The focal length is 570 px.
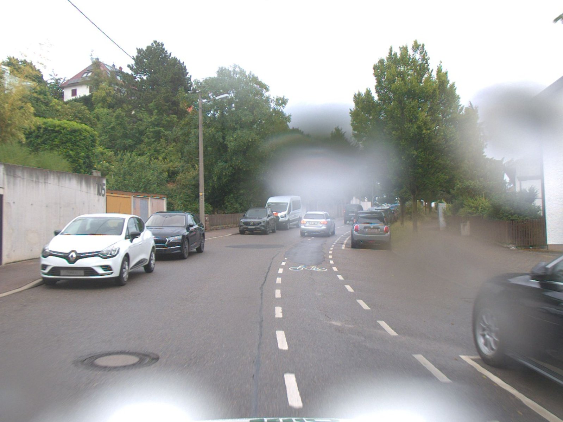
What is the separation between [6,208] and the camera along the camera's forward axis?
15.4 metres

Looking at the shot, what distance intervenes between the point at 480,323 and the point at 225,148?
44000 mm

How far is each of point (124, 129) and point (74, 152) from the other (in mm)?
38580

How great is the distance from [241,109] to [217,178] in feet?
25.2

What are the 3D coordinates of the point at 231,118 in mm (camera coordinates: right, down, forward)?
(-4272, -7469, 47842)

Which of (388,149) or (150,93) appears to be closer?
(388,149)

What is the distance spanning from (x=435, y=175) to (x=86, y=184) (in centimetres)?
1606

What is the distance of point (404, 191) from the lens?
1103 inches

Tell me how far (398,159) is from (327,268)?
33.1ft

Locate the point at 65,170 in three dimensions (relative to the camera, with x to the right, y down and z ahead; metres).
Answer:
(-8.15, -1.46, 21.26)

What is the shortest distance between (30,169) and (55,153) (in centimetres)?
426

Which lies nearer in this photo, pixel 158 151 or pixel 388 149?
pixel 388 149

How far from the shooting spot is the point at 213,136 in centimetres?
4640

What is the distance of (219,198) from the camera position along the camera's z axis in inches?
1970

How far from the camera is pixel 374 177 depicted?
108 feet

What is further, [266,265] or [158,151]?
[158,151]

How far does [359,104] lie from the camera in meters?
26.3

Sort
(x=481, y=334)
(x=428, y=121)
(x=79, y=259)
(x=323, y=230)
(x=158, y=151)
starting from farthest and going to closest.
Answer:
(x=158, y=151) → (x=323, y=230) → (x=428, y=121) → (x=79, y=259) → (x=481, y=334)

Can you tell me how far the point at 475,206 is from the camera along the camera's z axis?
33.0 metres

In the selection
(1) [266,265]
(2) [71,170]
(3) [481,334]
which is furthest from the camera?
(2) [71,170]

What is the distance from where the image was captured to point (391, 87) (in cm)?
2508

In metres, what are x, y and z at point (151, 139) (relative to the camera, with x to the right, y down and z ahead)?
(-13.42, -7.02, 58.14)

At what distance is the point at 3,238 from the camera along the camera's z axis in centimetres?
1521
